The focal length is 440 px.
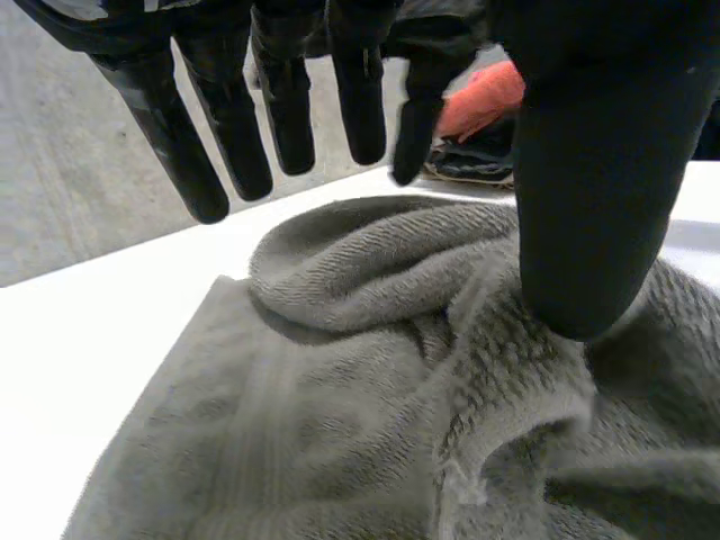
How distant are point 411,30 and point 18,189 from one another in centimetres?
54.3

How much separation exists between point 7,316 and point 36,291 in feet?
0.224

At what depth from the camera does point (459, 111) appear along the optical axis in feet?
1.853

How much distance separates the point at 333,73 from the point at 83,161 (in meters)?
0.455

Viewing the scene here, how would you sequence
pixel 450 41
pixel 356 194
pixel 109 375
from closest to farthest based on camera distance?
pixel 450 41
pixel 109 375
pixel 356 194

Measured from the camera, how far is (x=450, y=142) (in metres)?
0.597

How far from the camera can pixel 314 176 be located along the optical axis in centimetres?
83.7

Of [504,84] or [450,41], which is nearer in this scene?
[450,41]

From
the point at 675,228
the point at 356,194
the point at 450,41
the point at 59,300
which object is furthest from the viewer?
the point at 356,194

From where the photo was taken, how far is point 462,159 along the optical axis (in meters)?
0.590

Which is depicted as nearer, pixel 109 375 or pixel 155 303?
pixel 109 375

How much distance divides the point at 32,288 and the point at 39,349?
0.214 metres

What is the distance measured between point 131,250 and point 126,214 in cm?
5.3

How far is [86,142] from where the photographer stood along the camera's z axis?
1.898 ft

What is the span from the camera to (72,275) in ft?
1.801

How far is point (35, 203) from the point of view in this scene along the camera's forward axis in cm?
55.5

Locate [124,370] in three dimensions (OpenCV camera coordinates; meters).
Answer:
(-0.166, 0.068, 0.308)

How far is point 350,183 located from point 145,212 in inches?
13.98

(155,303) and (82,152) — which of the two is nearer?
(155,303)

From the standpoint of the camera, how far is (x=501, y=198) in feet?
1.842

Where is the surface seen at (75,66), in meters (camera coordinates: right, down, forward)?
(-0.362, -0.263, 0.556)

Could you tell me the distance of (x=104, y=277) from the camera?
20.52 inches

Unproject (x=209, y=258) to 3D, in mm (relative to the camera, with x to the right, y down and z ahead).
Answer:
(-179, -18, 521)
